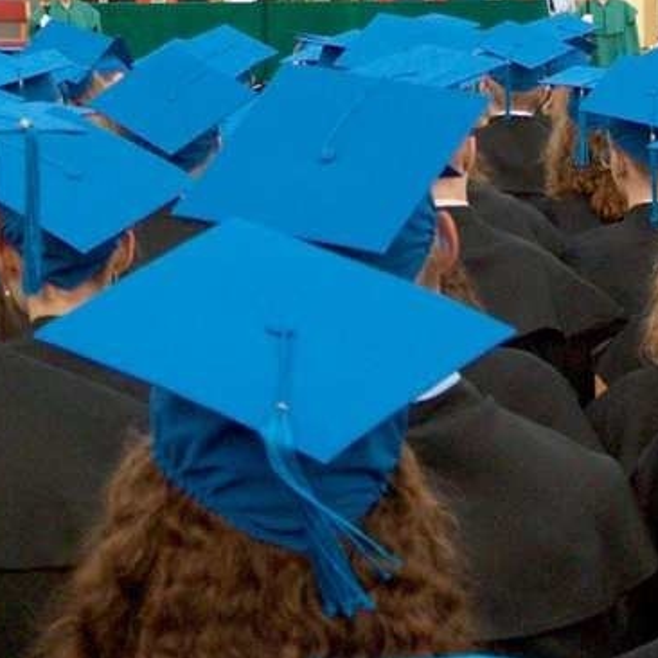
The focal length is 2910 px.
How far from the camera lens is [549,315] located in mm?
6644

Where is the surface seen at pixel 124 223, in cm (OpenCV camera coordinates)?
(-39, -20, 555)

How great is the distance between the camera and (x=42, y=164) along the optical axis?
5.87 m

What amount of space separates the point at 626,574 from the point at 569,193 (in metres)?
5.29

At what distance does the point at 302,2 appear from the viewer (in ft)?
78.6

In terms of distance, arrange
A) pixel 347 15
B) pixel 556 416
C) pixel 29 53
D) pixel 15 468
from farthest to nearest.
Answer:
pixel 347 15 > pixel 29 53 > pixel 556 416 > pixel 15 468

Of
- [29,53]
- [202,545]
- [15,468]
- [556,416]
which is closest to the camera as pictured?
[202,545]

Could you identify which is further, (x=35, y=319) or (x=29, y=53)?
(x=29, y=53)

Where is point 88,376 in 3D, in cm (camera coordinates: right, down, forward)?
(-43, 9, 523)

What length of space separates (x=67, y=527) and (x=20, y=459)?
0.12 metres

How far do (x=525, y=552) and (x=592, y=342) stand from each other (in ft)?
9.34

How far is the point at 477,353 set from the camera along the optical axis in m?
3.30

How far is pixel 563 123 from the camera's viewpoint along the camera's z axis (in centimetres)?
948

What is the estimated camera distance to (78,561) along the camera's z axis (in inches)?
148

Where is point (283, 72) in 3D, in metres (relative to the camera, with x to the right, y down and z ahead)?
(-0.08, -0.42, 4.78)

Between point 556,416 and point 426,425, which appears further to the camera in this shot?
point 556,416

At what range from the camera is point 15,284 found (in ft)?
19.5

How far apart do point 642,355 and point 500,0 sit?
19282 millimetres

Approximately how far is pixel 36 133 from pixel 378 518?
6.37 ft

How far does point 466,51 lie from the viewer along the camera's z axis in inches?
336

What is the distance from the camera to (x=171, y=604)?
2.90m

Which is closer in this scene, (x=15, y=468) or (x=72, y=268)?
(x=15, y=468)

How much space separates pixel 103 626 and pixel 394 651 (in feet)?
0.98
